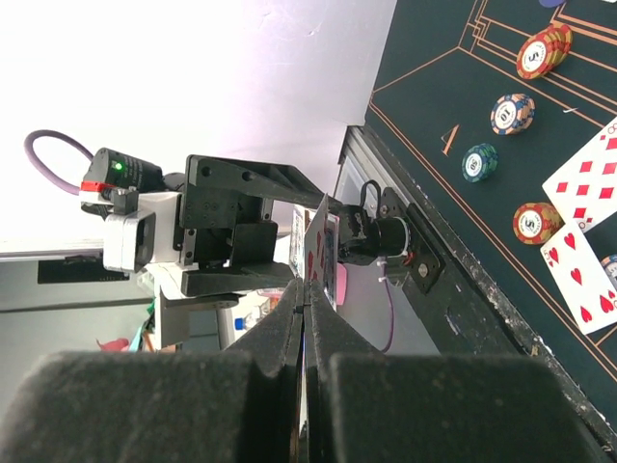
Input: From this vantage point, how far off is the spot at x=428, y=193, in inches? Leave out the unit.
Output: 21.9
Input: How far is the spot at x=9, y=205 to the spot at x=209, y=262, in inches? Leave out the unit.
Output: 25.8
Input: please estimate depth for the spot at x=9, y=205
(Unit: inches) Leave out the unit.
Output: 29.3
